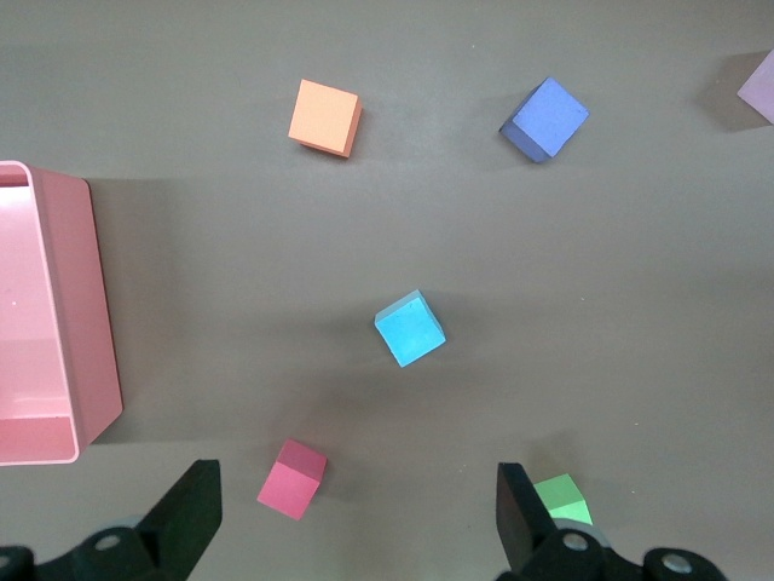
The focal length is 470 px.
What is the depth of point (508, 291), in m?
0.577
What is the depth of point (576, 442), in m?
0.612
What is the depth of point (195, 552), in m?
0.130
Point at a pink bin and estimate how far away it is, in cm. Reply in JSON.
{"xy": [41, 332], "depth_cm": 58.5}
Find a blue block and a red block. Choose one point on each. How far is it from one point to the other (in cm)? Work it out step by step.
Blue block: at (409, 327), depth ≈ 52.3 cm
Red block: at (292, 484), depth ≈ 56.2 cm
Difference in the image plane ≈ 23.7 cm
Depth difference = 56.2 - 52.3 = 3.9 cm
Straight-line distance = √(difference in the image plane² + depth difference²) = √(23.7² + 3.9²) = 24.0 cm
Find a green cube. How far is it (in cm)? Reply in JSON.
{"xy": [560, 495], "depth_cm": 58.3}
